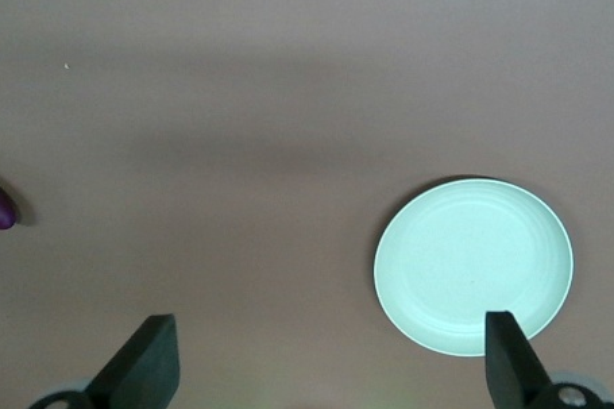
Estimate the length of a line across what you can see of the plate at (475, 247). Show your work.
Physical span ≈ 22.5 cm
Edges: (380, 298), (566, 232)
Span in pixels = √((566 - 380)² + (298 - 232)²) = 197 px
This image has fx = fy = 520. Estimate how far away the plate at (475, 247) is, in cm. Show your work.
Distance from the camera = focal length · physical span / span in pixels = 520 · 22.5 / 197 = 59.4 cm
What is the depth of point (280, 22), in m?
0.552
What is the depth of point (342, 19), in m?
0.549
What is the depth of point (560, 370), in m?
0.650
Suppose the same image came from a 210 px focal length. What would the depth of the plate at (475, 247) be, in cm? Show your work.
Distance from the camera = focal length · physical span / span in pixels = 210 · 22.5 / 197 = 24.0 cm
